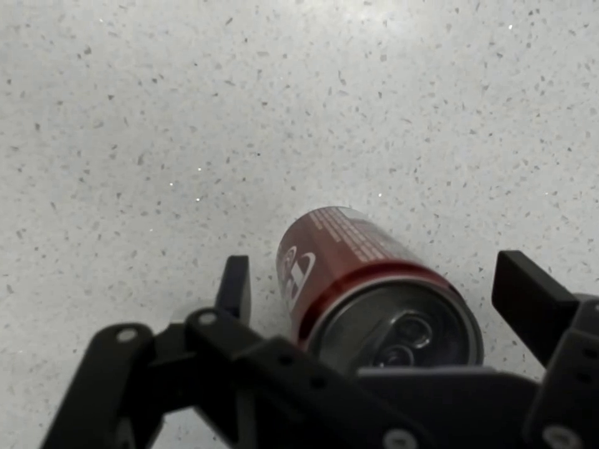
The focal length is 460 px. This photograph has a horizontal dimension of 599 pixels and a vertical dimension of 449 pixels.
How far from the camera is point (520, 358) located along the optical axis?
268mm

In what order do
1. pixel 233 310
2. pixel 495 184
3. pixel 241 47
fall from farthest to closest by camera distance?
pixel 495 184 → pixel 241 47 → pixel 233 310

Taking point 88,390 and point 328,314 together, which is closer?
point 88,390

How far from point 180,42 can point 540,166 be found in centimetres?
19.1

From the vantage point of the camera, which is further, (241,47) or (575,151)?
(575,151)

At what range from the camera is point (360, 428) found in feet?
0.240

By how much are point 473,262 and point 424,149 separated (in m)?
0.068

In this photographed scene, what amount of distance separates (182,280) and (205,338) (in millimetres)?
128

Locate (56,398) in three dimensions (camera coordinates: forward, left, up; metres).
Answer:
(0.232, 0.125, -0.090)

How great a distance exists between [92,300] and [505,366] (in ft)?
0.755

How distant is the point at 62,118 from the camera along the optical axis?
20.5cm

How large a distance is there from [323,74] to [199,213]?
0.294ft

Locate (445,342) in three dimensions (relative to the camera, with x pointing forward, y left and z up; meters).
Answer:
(0.143, -0.045, -0.036)

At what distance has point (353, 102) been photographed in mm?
224

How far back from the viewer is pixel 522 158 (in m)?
0.242

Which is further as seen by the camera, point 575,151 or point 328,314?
point 575,151

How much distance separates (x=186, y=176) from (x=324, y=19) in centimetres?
9.8

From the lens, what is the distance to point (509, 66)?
231 mm

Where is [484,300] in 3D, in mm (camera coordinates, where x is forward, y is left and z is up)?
(256, -102, -42)

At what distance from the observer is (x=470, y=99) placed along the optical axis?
23.2 cm

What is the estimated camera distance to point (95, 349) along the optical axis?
0.333 ft

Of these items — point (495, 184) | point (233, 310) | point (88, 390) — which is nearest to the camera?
point (88, 390)

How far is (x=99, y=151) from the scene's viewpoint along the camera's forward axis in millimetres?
211
